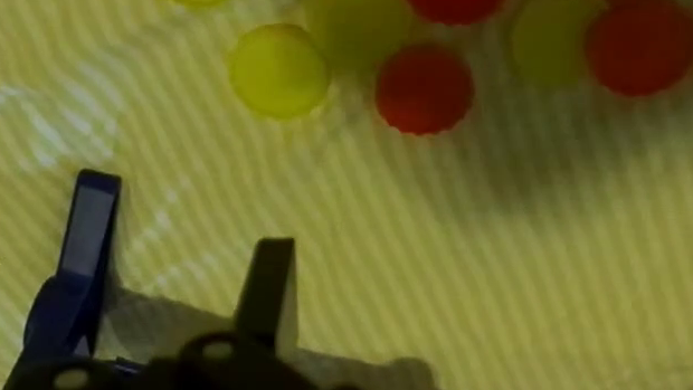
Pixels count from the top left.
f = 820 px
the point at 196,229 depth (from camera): 29.9 centimeters
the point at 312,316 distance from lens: 31.3 centimeters
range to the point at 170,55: 26.1 centimeters
